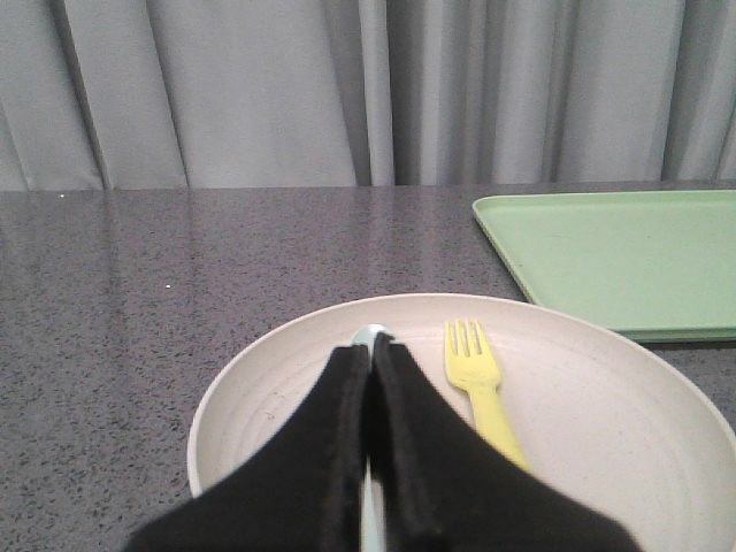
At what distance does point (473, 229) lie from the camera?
0.51 m

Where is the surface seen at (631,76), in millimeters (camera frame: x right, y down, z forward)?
(286, -189, 618)

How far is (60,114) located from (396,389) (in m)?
0.64

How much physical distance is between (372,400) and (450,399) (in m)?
0.16

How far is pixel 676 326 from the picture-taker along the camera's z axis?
30.8 cm

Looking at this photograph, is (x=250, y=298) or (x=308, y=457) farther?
(x=250, y=298)

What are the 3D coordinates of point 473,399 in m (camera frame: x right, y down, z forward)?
(0.047, 0.067, 0.256)

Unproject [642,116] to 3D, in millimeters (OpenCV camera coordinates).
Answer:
(304, -149, 632)

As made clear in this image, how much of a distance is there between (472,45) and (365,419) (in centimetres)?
59.4

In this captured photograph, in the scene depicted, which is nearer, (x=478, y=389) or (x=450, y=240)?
(x=478, y=389)

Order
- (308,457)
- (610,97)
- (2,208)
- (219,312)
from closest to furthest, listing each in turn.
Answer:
(308,457), (219,312), (2,208), (610,97)

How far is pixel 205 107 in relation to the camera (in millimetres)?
625

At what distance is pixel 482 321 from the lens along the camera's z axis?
0.31 meters

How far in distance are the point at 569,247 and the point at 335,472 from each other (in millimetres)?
417

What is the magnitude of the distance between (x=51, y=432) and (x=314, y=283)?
188 millimetres

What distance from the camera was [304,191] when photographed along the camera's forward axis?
2.093ft

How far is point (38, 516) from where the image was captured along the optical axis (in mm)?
208

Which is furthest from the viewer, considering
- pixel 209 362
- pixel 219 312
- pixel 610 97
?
pixel 610 97

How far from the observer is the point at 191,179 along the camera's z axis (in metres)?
0.66

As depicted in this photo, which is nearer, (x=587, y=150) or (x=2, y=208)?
(x=2, y=208)

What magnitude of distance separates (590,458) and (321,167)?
47.9cm

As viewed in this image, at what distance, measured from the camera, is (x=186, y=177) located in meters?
0.66

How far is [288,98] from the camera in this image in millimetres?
620
